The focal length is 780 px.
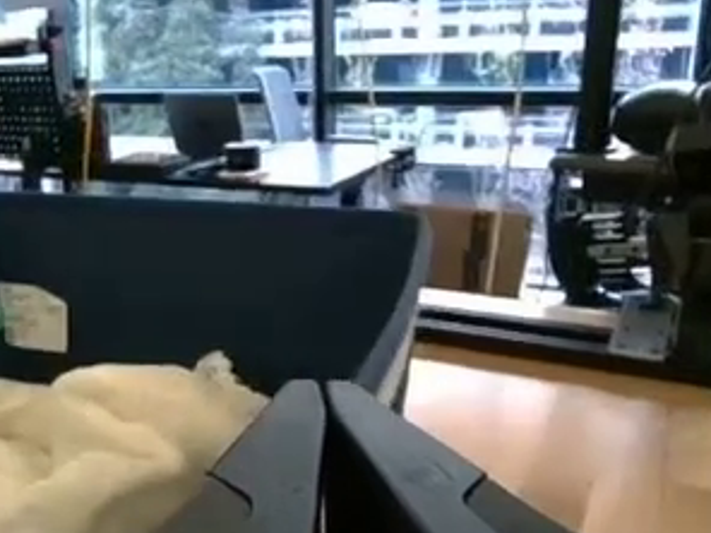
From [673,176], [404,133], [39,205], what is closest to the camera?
[39,205]

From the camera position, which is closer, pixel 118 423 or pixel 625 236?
pixel 118 423

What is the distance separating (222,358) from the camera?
365mm

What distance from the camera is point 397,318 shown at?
23.7 centimetres

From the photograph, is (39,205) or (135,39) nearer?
(39,205)

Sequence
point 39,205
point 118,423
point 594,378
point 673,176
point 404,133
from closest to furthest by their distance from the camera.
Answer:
1. point 118,423
2. point 39,205
3. point 673,176
4. point 594,378
5. point 404,133

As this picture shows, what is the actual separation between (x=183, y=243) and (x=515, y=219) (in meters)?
3.33

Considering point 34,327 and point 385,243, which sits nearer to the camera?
point 385,243

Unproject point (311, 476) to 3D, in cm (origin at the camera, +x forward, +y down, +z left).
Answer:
(7.4, 2.0, 0.4)

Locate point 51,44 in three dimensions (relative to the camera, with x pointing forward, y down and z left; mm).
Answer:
(2318, -692, 943)

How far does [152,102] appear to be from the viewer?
3.70m

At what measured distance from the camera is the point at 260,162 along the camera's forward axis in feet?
8.53

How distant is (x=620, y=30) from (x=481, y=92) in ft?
7.77

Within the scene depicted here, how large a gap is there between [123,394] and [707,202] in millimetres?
503

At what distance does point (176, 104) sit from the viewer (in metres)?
2.83

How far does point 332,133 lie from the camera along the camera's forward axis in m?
3.71

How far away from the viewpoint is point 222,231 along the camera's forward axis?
0.37 metres

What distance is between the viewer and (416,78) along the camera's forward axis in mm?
3577

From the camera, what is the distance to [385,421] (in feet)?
0.30

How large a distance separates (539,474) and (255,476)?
0.61 meters

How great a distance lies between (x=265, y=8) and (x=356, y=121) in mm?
684

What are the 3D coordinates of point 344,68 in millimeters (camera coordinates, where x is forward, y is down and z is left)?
(3636, -911, 63)

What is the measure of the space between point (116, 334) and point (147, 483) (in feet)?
0.53
